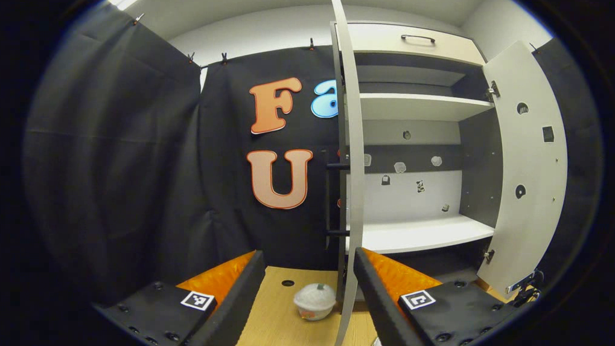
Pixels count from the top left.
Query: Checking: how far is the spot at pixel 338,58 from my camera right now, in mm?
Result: 502 millimeters
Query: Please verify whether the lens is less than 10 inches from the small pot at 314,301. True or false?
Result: false
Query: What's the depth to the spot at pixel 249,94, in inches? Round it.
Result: 41 inches
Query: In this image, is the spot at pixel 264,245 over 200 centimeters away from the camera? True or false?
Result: false
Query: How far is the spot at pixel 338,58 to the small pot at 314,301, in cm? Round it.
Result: 89 centimeters
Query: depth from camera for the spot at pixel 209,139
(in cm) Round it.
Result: 106 centimeters
